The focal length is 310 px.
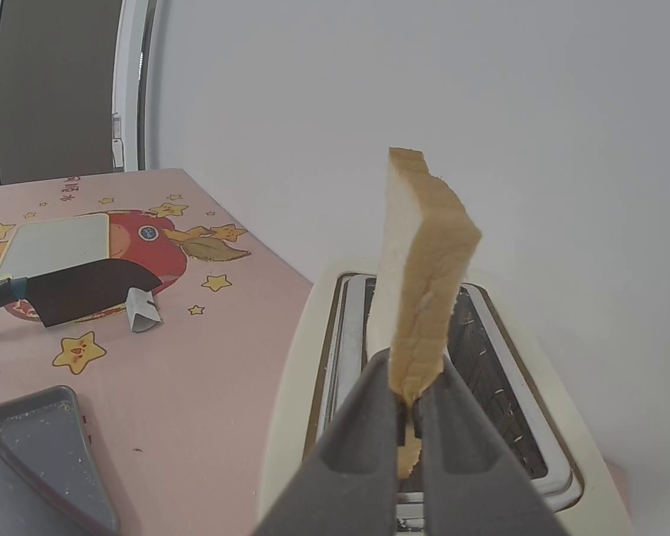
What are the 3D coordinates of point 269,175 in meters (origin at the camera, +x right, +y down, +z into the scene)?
(-0.106, -0.140, 0.471)

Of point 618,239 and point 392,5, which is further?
point 392,5

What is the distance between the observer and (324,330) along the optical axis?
15.8 centimetres

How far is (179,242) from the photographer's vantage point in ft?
1.720

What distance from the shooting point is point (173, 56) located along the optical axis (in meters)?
0.837

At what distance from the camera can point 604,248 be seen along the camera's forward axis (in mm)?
167

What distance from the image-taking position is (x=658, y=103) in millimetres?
104

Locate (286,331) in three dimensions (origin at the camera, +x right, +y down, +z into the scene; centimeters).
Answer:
(-5.7, 7.5, 37.3)

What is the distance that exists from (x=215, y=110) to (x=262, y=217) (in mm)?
291

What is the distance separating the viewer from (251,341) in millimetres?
355

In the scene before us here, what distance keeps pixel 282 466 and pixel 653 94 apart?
0.269 meters

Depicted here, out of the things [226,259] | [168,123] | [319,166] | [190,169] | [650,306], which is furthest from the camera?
[168,123]

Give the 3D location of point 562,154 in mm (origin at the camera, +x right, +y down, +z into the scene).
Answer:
(157, -74, 166)

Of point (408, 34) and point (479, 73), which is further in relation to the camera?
point (408, 34)

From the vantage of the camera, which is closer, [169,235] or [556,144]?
[556,144]

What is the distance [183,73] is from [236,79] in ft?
1.385

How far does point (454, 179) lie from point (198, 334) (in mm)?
319

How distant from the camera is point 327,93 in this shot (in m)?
0.328

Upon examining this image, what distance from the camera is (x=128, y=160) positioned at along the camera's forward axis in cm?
152.4

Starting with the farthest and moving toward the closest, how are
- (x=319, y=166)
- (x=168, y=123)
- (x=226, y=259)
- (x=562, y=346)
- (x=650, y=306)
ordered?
(x=168, y=123), (x=226, y=259), (x=319, y=166), (x=562, y=346), (x=650, y=306)

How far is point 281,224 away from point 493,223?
0.327m

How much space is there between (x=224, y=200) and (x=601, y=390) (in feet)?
2.219

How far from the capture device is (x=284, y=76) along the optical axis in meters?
0.387
